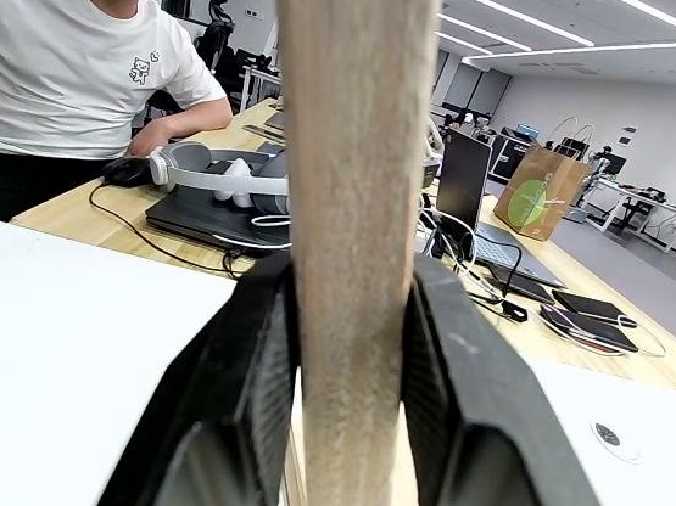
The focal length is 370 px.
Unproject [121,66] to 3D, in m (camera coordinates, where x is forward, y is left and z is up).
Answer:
(0.935, 0.539, 0.466)

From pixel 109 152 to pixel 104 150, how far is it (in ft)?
0.05

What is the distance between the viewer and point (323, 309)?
0.07 m

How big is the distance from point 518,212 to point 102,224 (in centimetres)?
120.4

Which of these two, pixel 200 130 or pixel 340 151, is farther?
pixel 200 130

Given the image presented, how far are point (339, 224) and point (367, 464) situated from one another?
0.194 feet

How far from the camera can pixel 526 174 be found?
127.0cm

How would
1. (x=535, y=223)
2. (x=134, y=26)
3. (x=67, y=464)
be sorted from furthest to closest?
(x=535, y=223) > (x=134, y=26) > (x=67, y=464)

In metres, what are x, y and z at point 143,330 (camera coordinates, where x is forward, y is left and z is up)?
(0.357, 0.184, -0.073)

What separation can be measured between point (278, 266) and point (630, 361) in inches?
30.44

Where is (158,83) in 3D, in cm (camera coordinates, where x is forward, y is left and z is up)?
(103.4, 49.3, 46.9)

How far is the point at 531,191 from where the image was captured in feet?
4.01

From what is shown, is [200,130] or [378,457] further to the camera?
[200,130]

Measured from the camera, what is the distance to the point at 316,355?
0.251 ft

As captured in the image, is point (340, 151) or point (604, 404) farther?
point (604, 404)

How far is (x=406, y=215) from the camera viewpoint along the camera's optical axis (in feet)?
0.21

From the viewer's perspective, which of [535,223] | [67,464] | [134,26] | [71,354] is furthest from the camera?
[535,223]

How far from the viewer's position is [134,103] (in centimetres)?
103.4

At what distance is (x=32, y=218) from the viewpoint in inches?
18.53

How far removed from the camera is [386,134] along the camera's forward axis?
0.06 meters

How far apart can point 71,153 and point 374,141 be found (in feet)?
3.86

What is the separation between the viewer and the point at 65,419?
26.6 cm

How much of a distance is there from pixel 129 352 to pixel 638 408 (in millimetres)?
627
